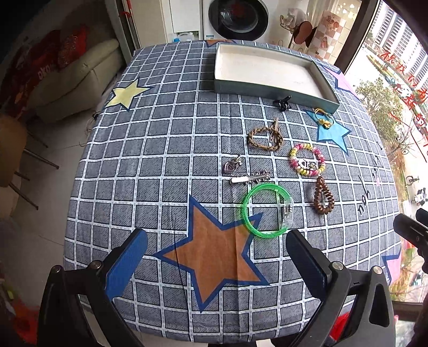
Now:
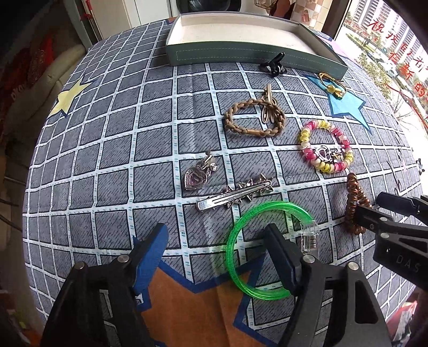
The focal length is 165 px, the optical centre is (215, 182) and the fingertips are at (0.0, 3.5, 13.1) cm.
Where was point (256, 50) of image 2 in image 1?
[273, 91]
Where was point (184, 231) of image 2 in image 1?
[221, 194]
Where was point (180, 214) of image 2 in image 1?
[220, 184]
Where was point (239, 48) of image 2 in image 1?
[262, 88]
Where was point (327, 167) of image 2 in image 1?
[304, 171]
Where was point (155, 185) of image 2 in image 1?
[207, 168]
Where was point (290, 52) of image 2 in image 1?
[296, 93]
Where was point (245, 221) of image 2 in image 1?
[254, 193]
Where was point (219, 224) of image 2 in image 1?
[240, 192]
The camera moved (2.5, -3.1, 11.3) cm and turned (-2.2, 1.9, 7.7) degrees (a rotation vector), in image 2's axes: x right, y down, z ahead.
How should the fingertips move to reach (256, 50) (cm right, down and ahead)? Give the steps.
Match in image 1: (273, 91)
Lens distortion: too large to triangulate
Depth by eye ≈ 16.1 cm
Right of the camera ≈ 5.4 cm
Down from the camera ≈ -17.5 cm
Offset = (right, down, depth) - fingertips = (5.4, -17.5, 16.1) - (0.0, 3.5, 13.1) = (5.4, -21.0, 3.0) cm
Would closing now pinch that exact spot? no
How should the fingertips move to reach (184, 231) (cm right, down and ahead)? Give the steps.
Match in image 1: (221, 194)
Lens distortion: small
Corrected for the turn = (221, 194) rotated by (2.2, -1.9, -7.7) degrees = (217, 187)
Disparity in y = 187 - 231 = -44 px
Pixels from centre = 187 - 182 = 5 px
Depth = (focal length × move down - pixels from centre × move ahead) / disparity = (165 × (-3.1) - 5 × 11.3) / (-44) = (-511.5 - 56.5) / (-44) = -568 / (-44) = 12.9 cm
Right of the camera ≈ -2.6 cm
Down from the camera ≈ 4.0 cm
Offset = (right, down, depth) - fingertips = (-2.6, 4.0, 12.9) - (0.0, 3.5, 13.1) = (-2.6, 0.5, -0.2) cm
Would closing now pinch that exact spot? maybe
